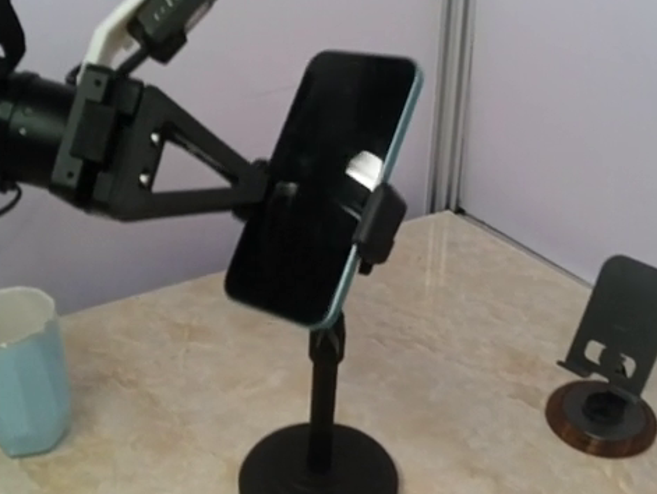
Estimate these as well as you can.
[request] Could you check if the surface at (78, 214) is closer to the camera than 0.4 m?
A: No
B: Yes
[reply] A
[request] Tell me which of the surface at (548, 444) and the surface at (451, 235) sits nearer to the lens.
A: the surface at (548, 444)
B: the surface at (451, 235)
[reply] A
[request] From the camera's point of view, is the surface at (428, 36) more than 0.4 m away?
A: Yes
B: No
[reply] A
